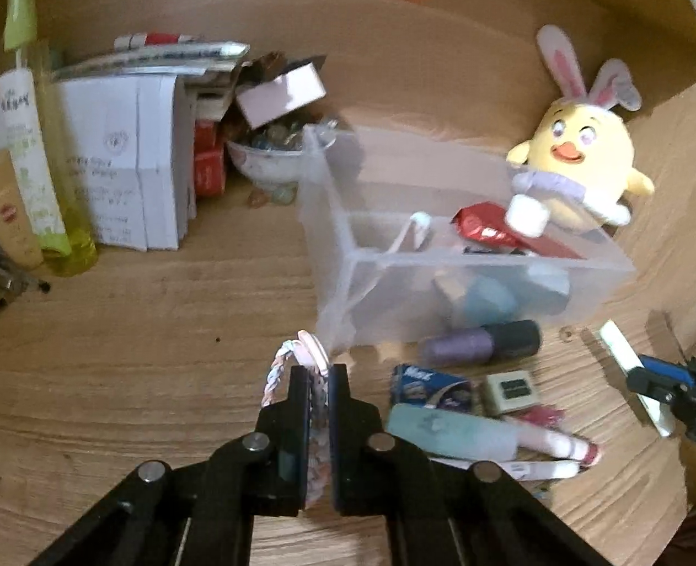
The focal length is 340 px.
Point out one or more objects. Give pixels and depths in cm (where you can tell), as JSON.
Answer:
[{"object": "clear plastic bin", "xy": [348, 264]}, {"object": "teal tube", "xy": [447, 433], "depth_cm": 15.3}, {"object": "blue packet", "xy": [431, 384], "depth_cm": 18.5}, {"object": "purple nail polish bottle", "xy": [480, 345], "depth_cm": 19.4}]

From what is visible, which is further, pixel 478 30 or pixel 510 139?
pixel 510 139

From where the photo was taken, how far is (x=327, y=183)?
181mm

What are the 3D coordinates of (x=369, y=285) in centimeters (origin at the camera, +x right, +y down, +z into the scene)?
(1.0, 0.1, 15.7)

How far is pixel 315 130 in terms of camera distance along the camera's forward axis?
249 millimetres

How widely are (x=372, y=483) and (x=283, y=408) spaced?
0.037 m

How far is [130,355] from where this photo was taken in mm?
165

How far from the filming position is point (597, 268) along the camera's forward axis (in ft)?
0.635

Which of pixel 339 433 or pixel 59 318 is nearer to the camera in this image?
pixel 339 433

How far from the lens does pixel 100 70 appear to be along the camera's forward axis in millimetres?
154

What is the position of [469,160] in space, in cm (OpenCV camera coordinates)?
(11.8, -11.7, 29.5)

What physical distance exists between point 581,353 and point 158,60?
39.7 cm

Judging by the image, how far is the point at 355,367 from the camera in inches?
7.62

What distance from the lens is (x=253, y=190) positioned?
30.4 centimetres

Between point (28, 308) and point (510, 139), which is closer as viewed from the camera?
point (28, 308)

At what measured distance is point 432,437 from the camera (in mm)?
153

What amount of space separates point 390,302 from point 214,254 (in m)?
0.142

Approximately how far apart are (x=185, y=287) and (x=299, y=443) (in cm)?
17.0
